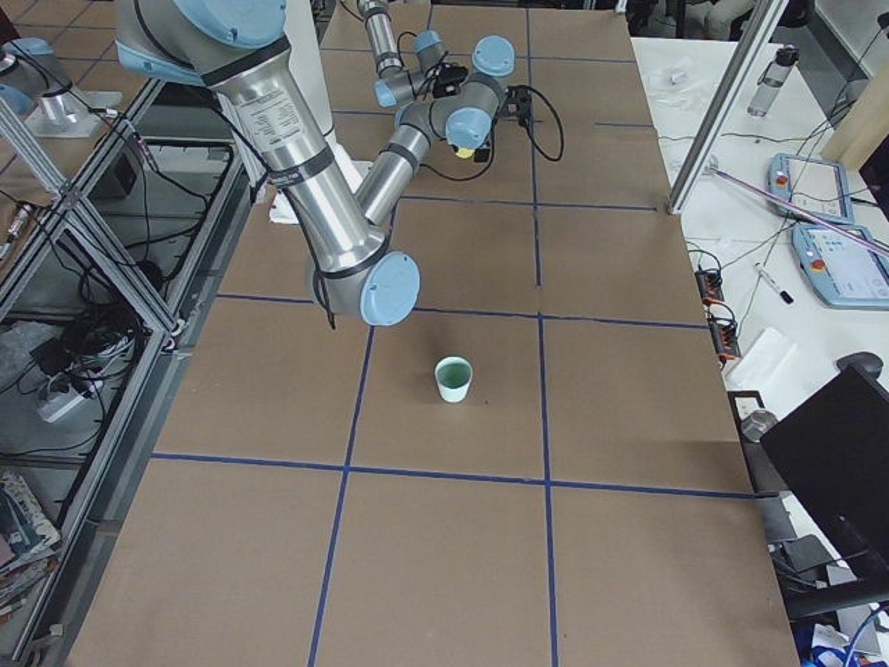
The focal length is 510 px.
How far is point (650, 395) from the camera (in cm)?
111.6
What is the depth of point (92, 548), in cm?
172.5
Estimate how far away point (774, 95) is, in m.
1.852
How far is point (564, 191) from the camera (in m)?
1.498
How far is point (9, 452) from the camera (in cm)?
178.6
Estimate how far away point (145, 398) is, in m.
2.006
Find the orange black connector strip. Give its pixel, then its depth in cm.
(725, 334), 128.4 cm
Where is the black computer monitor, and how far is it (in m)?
(841, 437), 0.806 m
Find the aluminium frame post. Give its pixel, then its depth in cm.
(760, 21), 101.8 cm
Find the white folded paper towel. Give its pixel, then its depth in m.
(771, 352), 1.281 m
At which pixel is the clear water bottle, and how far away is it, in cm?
(770, 81), 182.5 cm
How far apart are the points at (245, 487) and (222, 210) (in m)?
1.911
